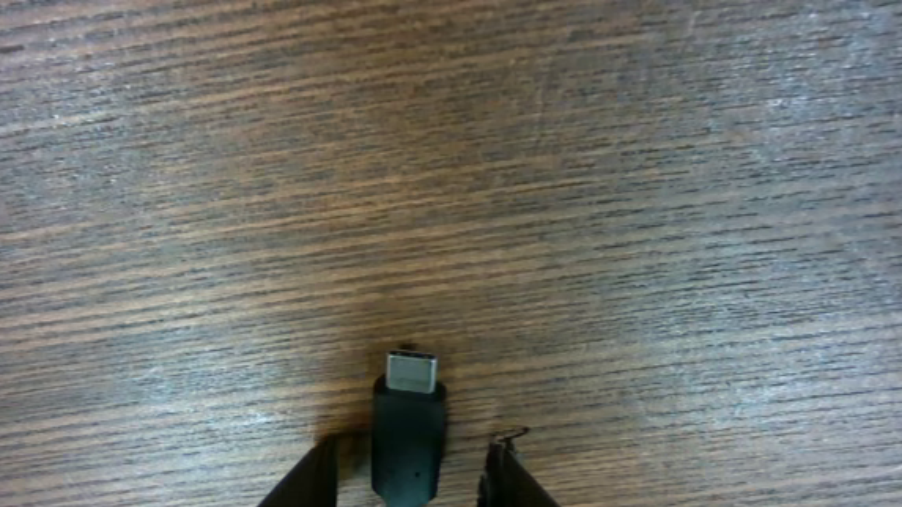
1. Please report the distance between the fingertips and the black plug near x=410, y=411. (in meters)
about 0.016 m
